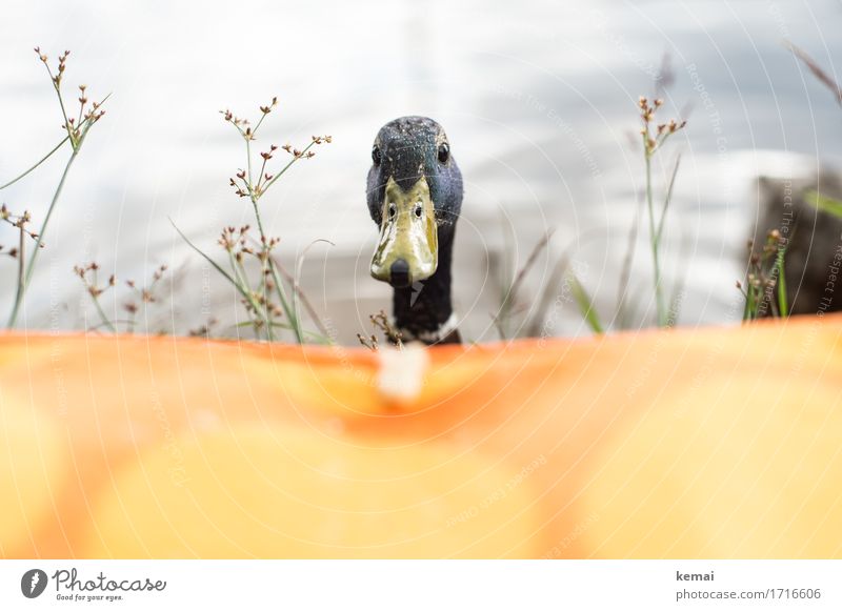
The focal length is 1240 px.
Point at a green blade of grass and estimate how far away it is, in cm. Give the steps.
Pixel: (219, 269)
Edge pixels: (169, 221), (268, 321)
Apparent size = √((268 - 169)² + (321 - 221)²) = 141 px
Real size ≈ 5.4 cm
Depth = focal length × real size / apparent size = 1240 × 5.4 / 141 = 47.5 cm
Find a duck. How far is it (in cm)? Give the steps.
Pixel: (417, 225)
Edge pixels: (408, 118), (425, 343)
Apparent size = √((425 - 408)² + (343 - 118)²) = 226 px
Real size ≈ 8.7 cm
Depth = focal length × real size / apparent size = 1240 × 8.7 / 226 = 47.7 cm
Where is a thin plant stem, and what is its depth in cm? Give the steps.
Pixel: (38, 243)
Edge pixels: (8, 327), (80, 140)
Apparent size = √((80 - 8)² + (327 - 140)²) = 200 px
Real size ≈ 7.6 cm
Depth = focal length × real size / apparent size = 1240 × 7.6 / 200 = 47.1 cm
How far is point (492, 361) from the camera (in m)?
0.46
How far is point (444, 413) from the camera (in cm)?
44.4
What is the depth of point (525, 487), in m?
0.43
